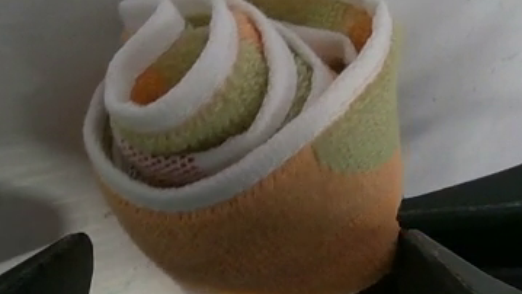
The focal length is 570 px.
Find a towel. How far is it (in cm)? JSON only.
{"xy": [243, 131], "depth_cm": 10.0}
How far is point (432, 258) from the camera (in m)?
0.12
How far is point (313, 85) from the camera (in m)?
0.10
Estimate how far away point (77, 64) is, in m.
0.13
